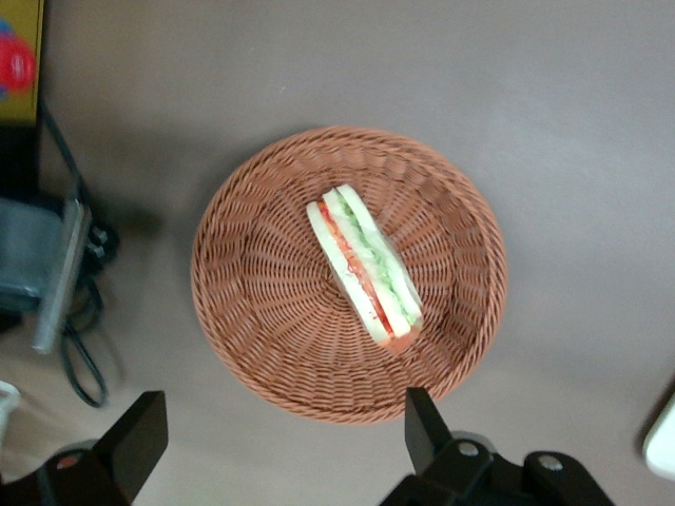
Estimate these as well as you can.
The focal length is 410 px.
> i need the depth for the sandwich near 364,269
A) 53.1 centimetres
B) 32.7 centimetres
B)
> i need the depth for the spot at 31,244
A) 36.6 centimetres
B) 70.7 centimetres
C) 264.0 centimetres
D) 136.6 centimetres
A)
> i need the depth for the spot at 254,473
A) 52.0 centimetres
B) 100.5 centimetres
C) 26.9 centimetres
A)
> i need the depth for the spot at 581,178
A) 85.0 centimetres
B) 39.4 centimetres
B)
> i need the depth for the spot at 388,258
A) 32.9 centimetres
B) 20.1 centimetres
A)
> i need the depth for the spot at 621,436
A) 47.4 centimetres
B) 33.7 centimetres
A)
